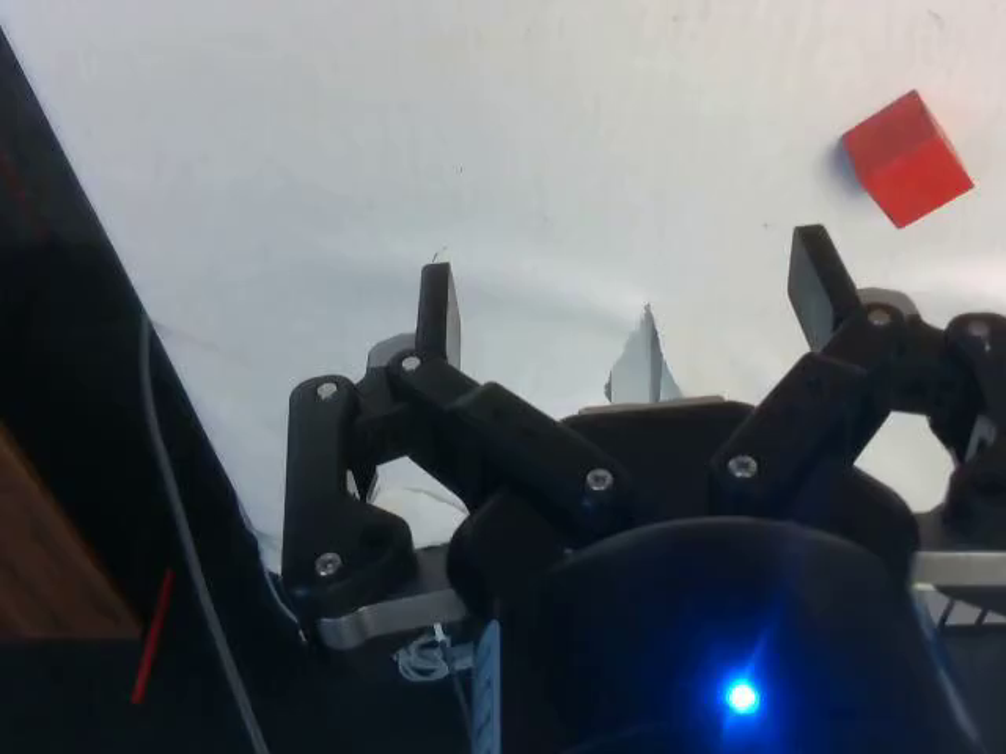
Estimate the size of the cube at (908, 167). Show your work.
True size ~ 6.6 cm
Edge pixels: (875, 115), (934, 208)
Size in the image = sqrt((934 - 875)**2 + (208 - 115)**2) = 110 px
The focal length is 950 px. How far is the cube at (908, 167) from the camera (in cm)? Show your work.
Distance = focal length * true size / size in the image = 950 * 6.6 / 110 = 57.0 cm
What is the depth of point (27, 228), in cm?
128.6
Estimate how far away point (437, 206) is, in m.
0.642
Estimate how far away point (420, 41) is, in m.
0.556
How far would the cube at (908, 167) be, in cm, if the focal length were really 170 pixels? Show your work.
Distance = focal length * true size / size in the image = 170 * 6.6 / 110 = 10.2 cm
